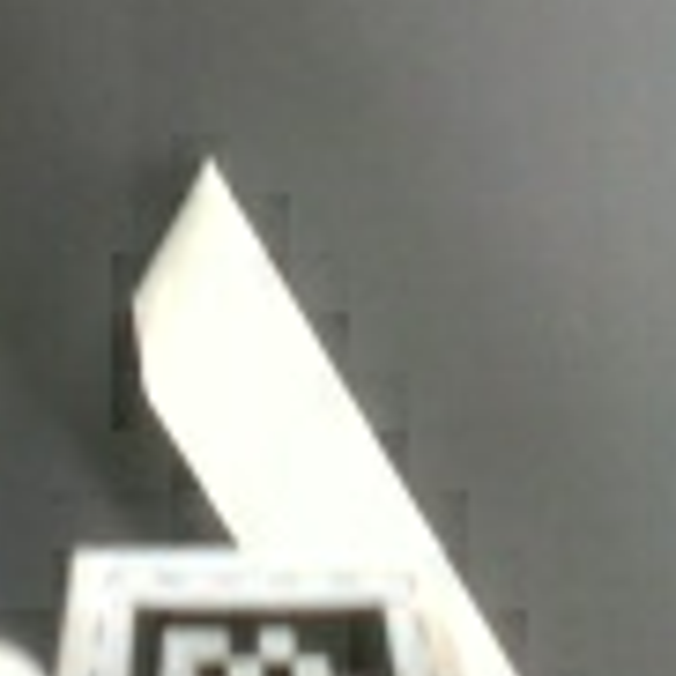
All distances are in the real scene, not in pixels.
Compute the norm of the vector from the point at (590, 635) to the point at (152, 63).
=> 10.6 centimetres
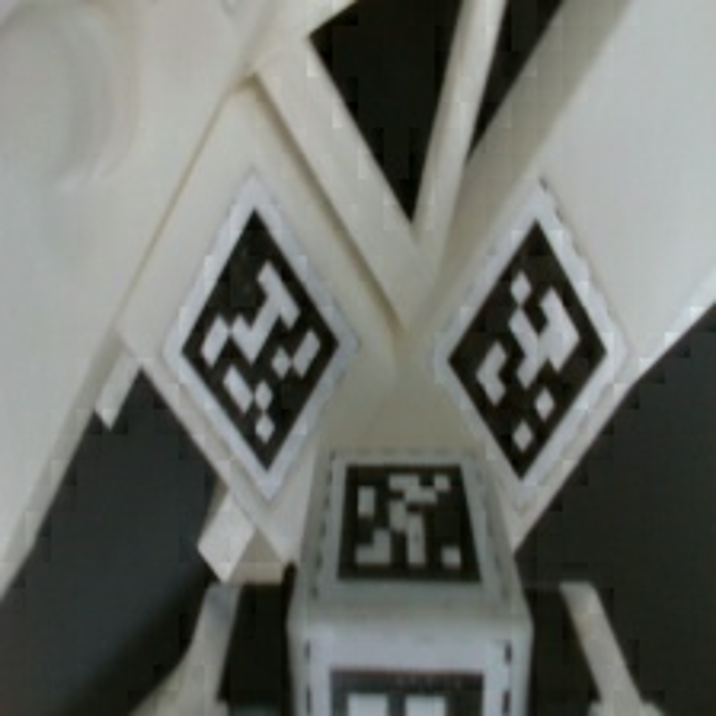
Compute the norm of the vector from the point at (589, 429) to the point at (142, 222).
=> 11.8 centimetres
